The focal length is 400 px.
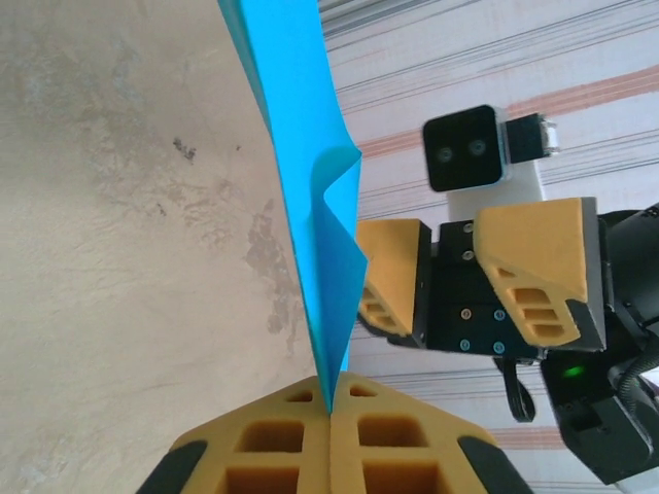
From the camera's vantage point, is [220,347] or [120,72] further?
[220,347]

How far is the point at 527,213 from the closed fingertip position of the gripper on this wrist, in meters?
0.08

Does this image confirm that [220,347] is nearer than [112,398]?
No

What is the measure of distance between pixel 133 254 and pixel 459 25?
2.012ft

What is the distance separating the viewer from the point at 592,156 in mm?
595

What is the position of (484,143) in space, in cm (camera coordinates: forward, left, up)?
(20.4, -8.1, 5.1)

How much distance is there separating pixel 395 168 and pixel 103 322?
52.9cm

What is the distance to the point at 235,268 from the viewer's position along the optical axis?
16.81 inches

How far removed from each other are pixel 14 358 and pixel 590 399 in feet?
1.06

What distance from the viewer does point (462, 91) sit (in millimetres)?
646

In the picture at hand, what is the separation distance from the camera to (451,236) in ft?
0.69

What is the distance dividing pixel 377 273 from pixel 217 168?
306 millimetres

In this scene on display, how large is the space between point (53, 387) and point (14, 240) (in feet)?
0.28

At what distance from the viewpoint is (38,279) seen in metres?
0.23

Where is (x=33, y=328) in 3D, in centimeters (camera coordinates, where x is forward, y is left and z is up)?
(22.4, 16.4, -4.8)

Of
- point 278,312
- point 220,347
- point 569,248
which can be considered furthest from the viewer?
point 278,312

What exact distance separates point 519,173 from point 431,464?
180 millimetres

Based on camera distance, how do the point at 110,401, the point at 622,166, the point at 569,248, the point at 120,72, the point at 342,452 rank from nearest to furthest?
1. the point at 342,452
2. the point at 569,248
3. the point at 110,401
4. the point at 120,72
5. the point at 622,166

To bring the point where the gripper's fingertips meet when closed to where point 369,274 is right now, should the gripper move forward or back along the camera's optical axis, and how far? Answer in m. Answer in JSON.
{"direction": "forward", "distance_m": 0.069}

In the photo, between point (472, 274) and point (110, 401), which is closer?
point (472, 274)

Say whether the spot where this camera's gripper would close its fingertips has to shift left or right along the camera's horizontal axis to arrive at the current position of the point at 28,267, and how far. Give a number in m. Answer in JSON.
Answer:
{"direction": "left", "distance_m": 0.170}

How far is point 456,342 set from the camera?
19.3 cm

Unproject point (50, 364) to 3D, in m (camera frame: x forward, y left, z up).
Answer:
(0.229, 0.159, -0.070)

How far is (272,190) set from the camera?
21.37 inches

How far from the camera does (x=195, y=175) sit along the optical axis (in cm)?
38.7

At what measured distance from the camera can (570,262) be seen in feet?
0.40

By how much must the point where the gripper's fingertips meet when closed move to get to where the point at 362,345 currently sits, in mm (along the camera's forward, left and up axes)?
(631, -67, -148)
